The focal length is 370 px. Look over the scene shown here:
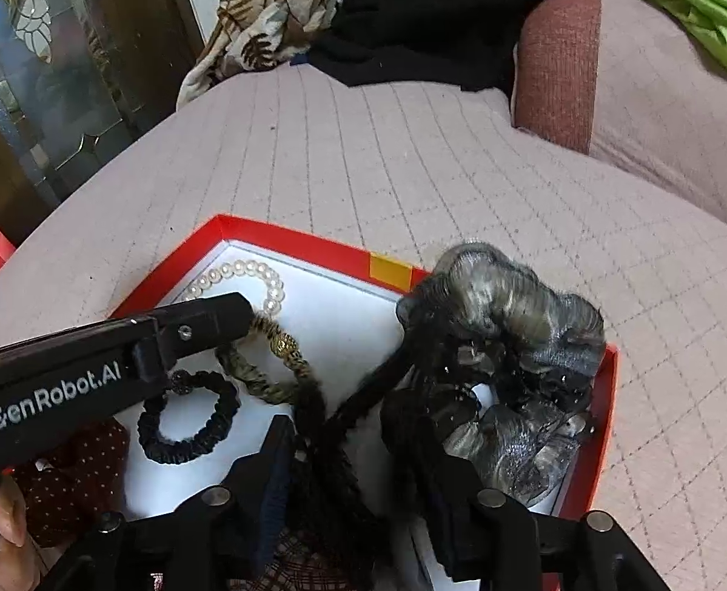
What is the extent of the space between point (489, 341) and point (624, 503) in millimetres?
111

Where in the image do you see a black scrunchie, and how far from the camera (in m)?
(187, 420), 0.167 m

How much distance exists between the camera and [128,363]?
6.6 centimetres

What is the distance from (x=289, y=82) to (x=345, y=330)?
452 mm

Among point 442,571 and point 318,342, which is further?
point 318,342

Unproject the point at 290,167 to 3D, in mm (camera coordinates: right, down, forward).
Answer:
(-68, -122, 334)

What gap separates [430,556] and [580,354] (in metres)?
0.101

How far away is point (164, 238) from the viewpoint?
291mm

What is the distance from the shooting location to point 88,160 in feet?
2.278

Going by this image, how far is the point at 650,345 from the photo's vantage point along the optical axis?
0.574 feet

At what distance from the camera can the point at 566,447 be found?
0.125 m

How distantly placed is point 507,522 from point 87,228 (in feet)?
1.531

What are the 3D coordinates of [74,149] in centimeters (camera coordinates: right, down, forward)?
(-68.8, -37.6, 64.9)

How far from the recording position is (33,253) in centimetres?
35.2

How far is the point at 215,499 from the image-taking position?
7.0 centimetres

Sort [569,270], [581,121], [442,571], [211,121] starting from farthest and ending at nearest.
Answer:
1. [211,121]
2. [581,121]
3. [569,270]
4. [442,571]

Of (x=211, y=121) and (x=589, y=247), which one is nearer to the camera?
(x=589, y=247)

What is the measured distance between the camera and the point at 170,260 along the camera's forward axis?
0.736 feet
